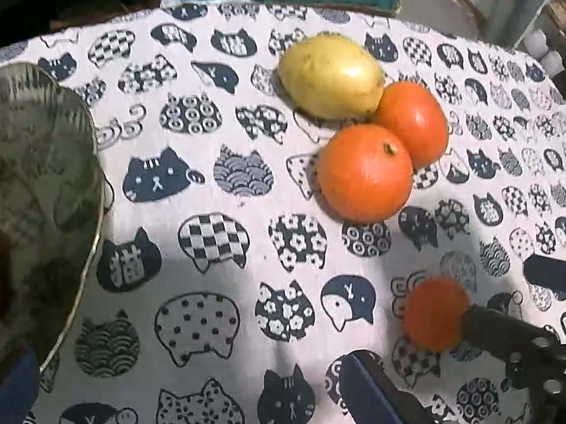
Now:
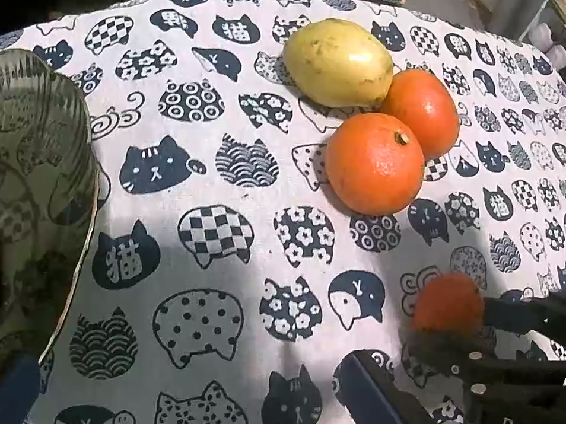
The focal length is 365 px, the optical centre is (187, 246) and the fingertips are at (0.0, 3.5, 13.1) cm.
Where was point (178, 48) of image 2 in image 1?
[178, 63]
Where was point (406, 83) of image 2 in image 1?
[396, 95]
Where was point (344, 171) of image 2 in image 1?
[336, 181]
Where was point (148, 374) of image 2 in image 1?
[150, 372]
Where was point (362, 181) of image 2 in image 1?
[353, 190]
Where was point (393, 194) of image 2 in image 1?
[382, 202]
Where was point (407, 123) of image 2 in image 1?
[397, 133]
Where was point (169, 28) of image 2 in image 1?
[169, 43]
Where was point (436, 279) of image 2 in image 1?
[426, 282]
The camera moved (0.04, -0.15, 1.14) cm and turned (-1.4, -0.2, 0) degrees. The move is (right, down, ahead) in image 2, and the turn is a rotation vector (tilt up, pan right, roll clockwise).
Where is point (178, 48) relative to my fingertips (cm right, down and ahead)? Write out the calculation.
In image 1: (178, 63)
Lens distortion: too large to triangulate
Depth ≈ 22.4 cm
Right of the camera ≈ -0.6 cm
Down from the camera ≈ -13.6 cm
Offset = (right, down, depth) − fingertips = (-0.6, -13.6, 22.4) − (0.0, 3.5, 13.1) = (-0.6, -17.1, 9.3) cm
Between the fingers? no
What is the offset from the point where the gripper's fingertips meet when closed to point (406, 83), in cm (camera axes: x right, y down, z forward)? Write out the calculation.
In image 1: (396, 95)
Lens distortion: too large to triangulate
Depth ≈ 19.6 cm
Right of the camera ≈ 14.8 cm
Down from the camera ≈ -11.0 cm
Offset = (right, down, depth) − fingertips = (14.8, -11.0, 19.6) − (0.0, 3.5, 13.1) = (14.8, -14.5, 6.5) cm
Between the fingers? no
